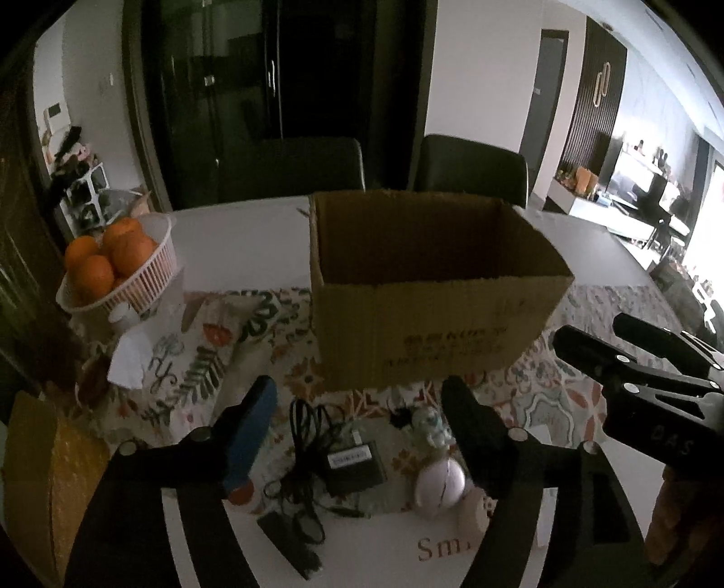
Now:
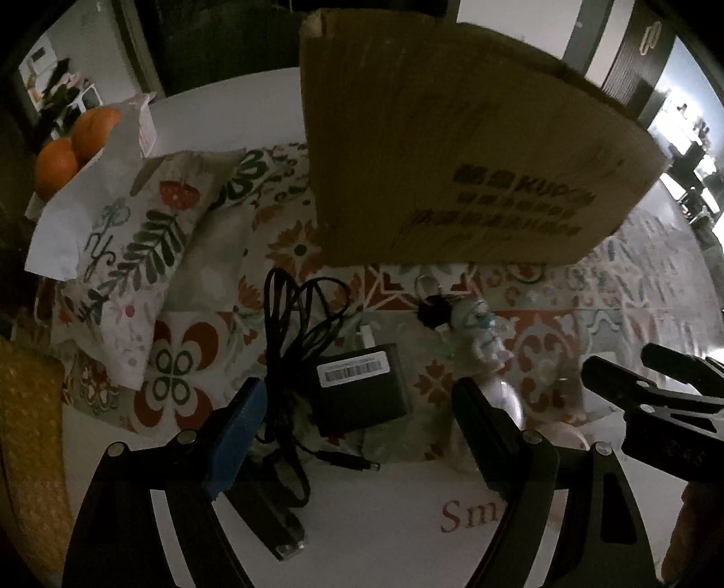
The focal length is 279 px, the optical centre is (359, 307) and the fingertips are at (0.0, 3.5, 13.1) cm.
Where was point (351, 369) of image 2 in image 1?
[348, 457]
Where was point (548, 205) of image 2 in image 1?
[472, 341]
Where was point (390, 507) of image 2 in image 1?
[380, 543]
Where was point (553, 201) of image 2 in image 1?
[476, 338]
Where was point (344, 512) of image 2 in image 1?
[348, 548]
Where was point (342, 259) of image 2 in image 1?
[338, 387]
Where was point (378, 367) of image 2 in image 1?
[364, 455]
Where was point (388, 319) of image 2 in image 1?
[370, 424]
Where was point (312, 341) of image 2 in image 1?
[322, 441]
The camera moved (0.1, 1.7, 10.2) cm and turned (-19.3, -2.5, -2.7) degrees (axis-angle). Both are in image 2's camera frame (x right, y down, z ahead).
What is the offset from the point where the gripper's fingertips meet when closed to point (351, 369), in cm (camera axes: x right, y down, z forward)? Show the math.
Match in image 1: (348, 457)
Lens distortion: too large to triangulate
Depth by eye ≈ 14.1 cm
Right of the camera = (x - centre x) × depth / focal length = (351 - 359) × 14.1 / 279 = -0.4 cm
Down from the camera = (y - centre y) × depth / focal length = (369 - 307) × 14.1 / 279 = 3.1 cm
From the fingertips = (right, down, depth) - fingertips = (-0.4, 3.1, 14.1) - (0.0, 3.5, 13.1) = (-0.4, -0.4, 1.0) cm
Is that point where the fingertips would close? maybe
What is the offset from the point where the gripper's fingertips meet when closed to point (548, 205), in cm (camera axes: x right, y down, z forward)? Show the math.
Match in image 1: (472, 341)
Lens distortion: too large to triangulate
Depth by eye ≈ 12.8 cm
Right of the camera ≈ 11.1 cm
Down from the camera ≈ -6.0 cm
From the fingertips = (right, down, depth) - fingertips = (11.1, -6.0, 12.8) - (0.0, 3.5, 13.1) = (11.1, -9.5, -0.3) cm
Is that point where the fingertips would close? no
